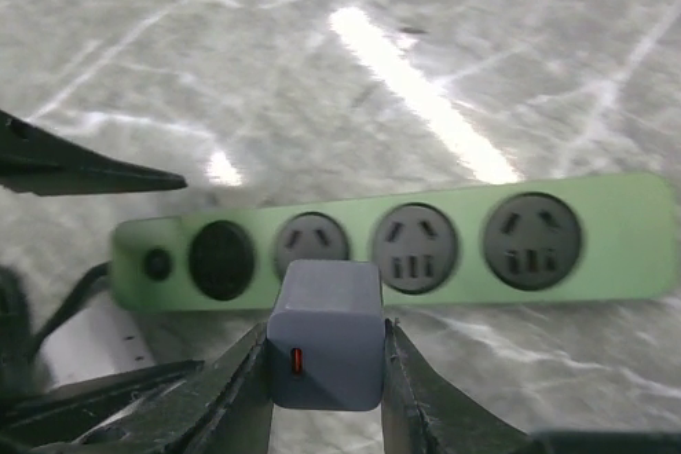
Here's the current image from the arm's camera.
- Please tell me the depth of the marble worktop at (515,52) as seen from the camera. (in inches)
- 9.1 inches
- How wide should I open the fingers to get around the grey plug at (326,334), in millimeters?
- 28 millimeters
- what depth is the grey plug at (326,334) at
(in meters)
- 0.128 meters
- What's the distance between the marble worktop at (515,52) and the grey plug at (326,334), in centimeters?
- 16.8 centimeters
